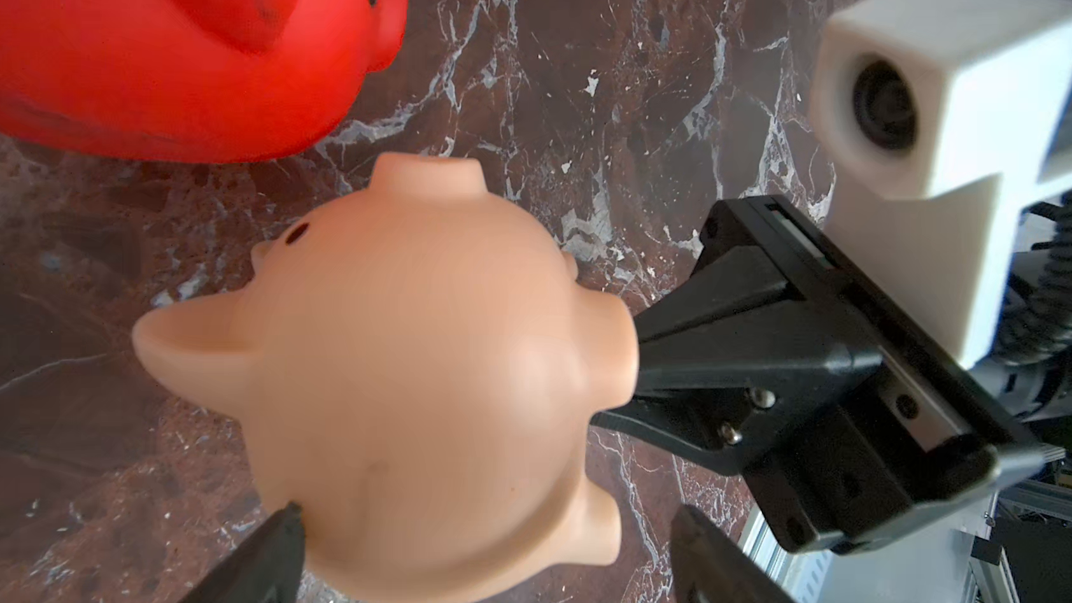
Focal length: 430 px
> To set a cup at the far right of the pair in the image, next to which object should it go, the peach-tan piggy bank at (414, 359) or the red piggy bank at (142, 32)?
the peach-tan piggy bank
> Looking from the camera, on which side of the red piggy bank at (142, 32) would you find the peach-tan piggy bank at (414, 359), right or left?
right
